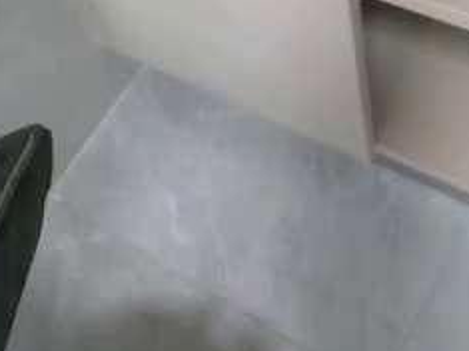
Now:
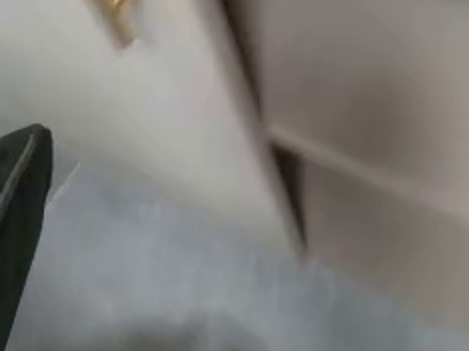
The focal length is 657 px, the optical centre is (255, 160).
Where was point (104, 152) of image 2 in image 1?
[175, 43]
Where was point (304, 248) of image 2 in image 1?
[375, 144]
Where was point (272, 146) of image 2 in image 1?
[365, 2]
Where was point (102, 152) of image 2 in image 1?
[173, 43]
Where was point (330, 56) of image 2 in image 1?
out of view
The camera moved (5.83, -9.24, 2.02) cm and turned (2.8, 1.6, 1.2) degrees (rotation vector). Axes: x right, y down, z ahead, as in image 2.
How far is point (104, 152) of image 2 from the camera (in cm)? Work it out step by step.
Match in image 1: (175, 43)
Lens distortion: small
With the camera's turn undone = (175, 43) rotated by (-2.8, -1.6, -1.2) degrees = (155, 77)
Shift in y = 77 − 152 = -75 px
Pixels from centre = 77 − 160 = -83 px
Depth = (focal length × move down − pixels from centre × move ahead) ÷ shift = (657 × (-9.24) − (-83) × 2.02) ÷ (-75) = (-6070.68 − (-167.66)) ÷ (-75) = -5903.02 ÷ (-75) = 78.7 cm
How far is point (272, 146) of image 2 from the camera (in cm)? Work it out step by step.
Match in image 1: (365, 2)
Lens distortion: small
With the camera's turn undone = (365, 2) rotated by (-2.8, -1.6, -1.2) degrees = (342, 34)
Shift in y = 34 − 146 = -112 px
Pixels from centre = 34 − 160 = -126 px
Depth = (focal length × move down − pixels from centre × move ahead) ÷ shift = (657 × (-9.24) − (-126) × 2.02) ÷ (-112) = (-6070.68 − (-254.52)) ÷ (-112) = -5816.16 ÷ (-112) = 51.9 cm
